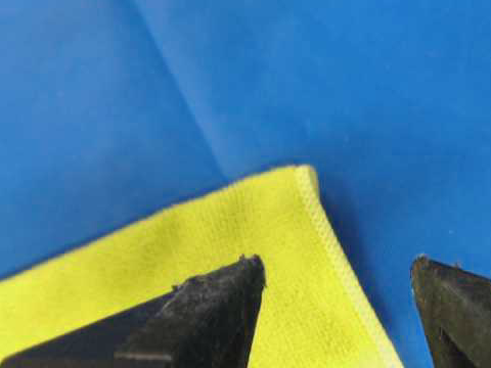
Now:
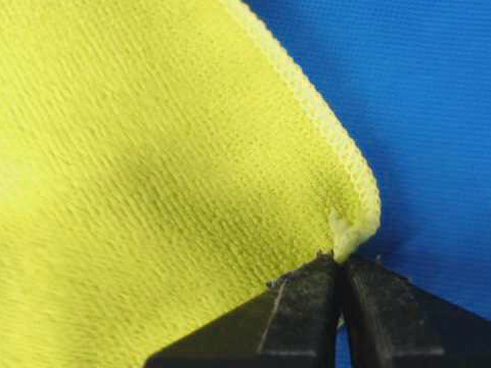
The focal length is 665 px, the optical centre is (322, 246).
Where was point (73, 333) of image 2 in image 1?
out of view
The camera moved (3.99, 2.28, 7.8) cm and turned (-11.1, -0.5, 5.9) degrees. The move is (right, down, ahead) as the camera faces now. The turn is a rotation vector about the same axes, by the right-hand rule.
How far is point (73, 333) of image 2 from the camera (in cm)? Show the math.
Same point in image 1: out of view, so can't triangulate
Depth by eye ≈ 17.2 cm
